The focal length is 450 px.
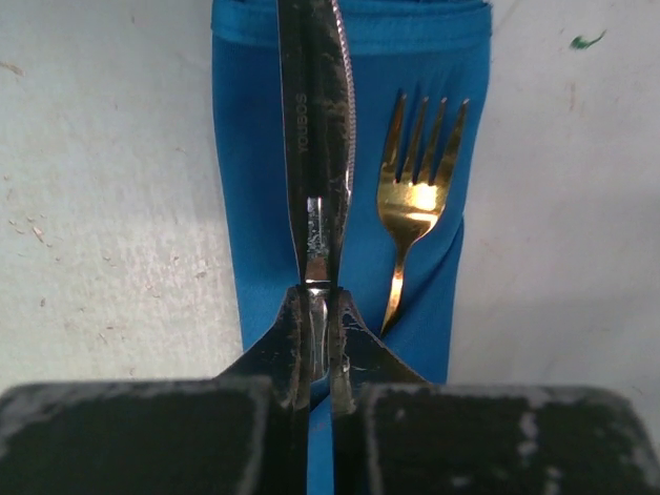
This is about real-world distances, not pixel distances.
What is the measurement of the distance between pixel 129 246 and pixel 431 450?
15.9 centimetres

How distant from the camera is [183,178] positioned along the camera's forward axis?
15.8cm

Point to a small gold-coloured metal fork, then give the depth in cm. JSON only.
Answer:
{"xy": [418, 188], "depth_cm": 15.6}

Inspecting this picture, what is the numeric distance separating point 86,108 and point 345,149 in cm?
9.2

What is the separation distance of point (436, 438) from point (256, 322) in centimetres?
15.1

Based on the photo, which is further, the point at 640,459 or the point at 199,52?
the point at 199,52

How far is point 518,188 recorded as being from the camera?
179mm

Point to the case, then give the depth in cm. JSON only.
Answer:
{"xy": [250, 151], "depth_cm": 14.5}

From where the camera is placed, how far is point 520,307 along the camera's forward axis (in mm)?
206

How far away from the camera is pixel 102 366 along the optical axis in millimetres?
188

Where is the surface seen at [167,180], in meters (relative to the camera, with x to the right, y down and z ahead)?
(-0.057, -0.023, 0.157)

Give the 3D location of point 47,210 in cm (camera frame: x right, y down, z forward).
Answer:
(-9.8, -1.3, 15.6)

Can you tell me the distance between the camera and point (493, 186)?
0.176 m

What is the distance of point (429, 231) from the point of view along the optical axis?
16.4 centimetres

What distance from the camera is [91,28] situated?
0.134m

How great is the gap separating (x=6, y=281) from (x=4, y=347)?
31mm

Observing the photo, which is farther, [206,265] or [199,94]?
[206,265]

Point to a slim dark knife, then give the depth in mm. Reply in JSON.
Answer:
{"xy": [317, 99], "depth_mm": 104}

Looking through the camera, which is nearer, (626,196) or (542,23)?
(542,23)

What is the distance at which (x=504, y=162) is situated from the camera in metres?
0.172
